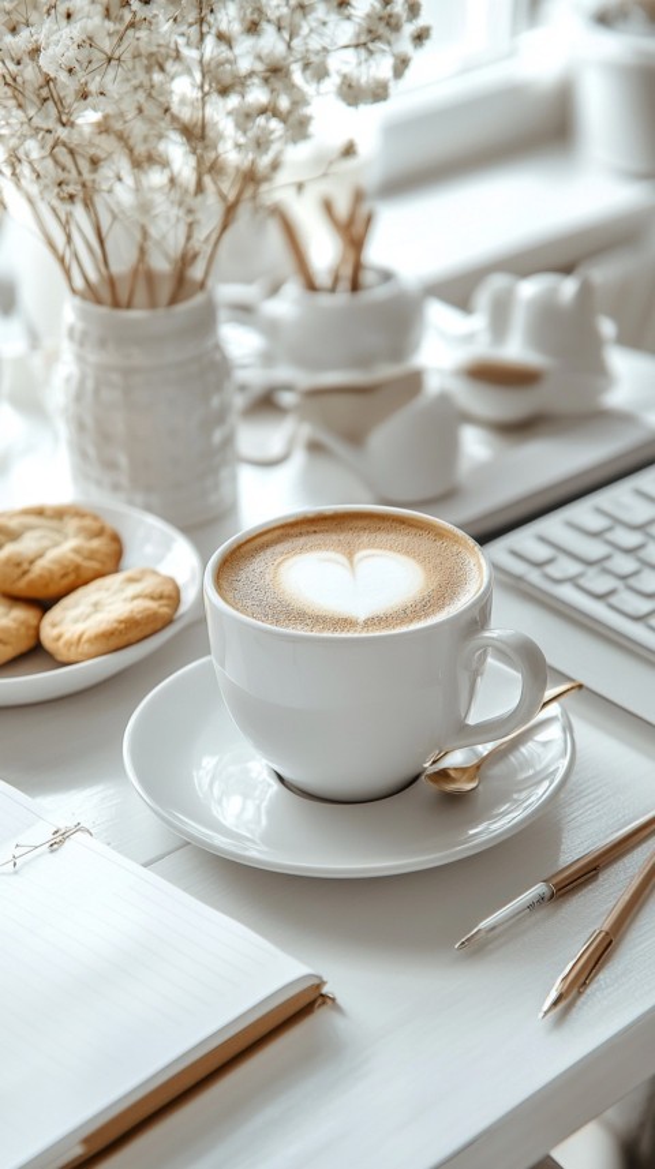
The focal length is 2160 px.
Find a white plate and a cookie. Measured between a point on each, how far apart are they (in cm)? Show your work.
White plate: pixel (315, 830), depth ≈ 73.8 cm
Cookie: pixel (109, 614), depth ≈ 83.3 cm
Gap across the image ≈ 10.8 cm
Depth gap = 83.3 - 73.8 = 9.5 cm
Straight-line distance = sqrt(gap across the image^2 + depth gap^2) = sqrt(10.8^2 + 9.5^2) = 14.4 cm
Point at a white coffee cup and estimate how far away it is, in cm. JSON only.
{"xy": [366, 666], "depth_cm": 71.1}
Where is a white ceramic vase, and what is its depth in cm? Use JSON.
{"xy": [148, 407], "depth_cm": 93.7}
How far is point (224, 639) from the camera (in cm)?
73.6
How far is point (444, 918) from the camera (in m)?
0.714
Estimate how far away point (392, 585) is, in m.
0.755
